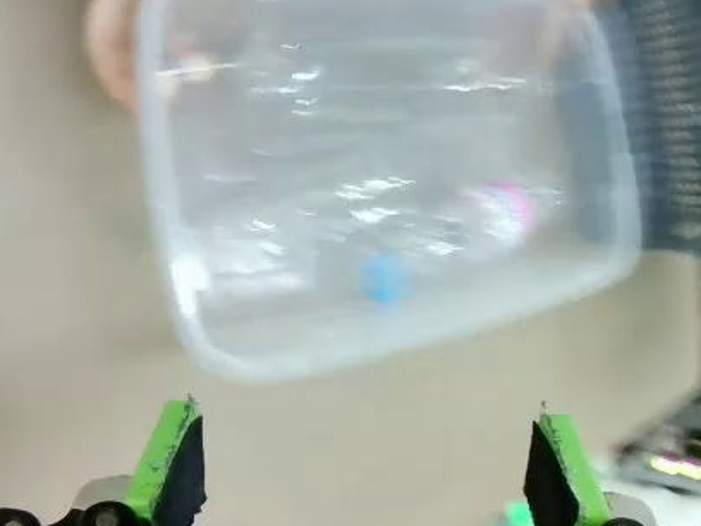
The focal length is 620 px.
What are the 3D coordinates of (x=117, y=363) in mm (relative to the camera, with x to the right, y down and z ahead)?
(-159, 69, 402)

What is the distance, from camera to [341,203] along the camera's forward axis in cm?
40.1

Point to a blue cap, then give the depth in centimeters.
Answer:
[384,277], 41.1 centimeters

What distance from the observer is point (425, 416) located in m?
0.543

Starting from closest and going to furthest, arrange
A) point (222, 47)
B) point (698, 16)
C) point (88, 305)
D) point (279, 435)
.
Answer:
point (222, 47) → point (88, 305) → point (279, 435) → point (698, 16)

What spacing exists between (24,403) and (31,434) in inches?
0.85

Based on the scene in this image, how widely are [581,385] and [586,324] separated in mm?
70

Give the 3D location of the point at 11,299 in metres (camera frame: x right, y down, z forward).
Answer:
(-0.221, 0.024, 0.365)

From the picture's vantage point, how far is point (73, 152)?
387mm

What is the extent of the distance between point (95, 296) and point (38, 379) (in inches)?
2.69

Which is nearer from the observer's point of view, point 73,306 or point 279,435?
point 73,306

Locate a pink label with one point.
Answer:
(509, 212)

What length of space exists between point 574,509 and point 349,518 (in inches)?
16.90

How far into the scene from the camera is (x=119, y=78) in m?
0.333

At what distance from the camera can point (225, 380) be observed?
1.459 feet

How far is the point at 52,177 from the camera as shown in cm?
38.0

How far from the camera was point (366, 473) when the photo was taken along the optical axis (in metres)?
0.510

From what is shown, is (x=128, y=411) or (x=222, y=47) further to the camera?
(x=128, y=411)

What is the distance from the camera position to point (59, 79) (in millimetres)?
380
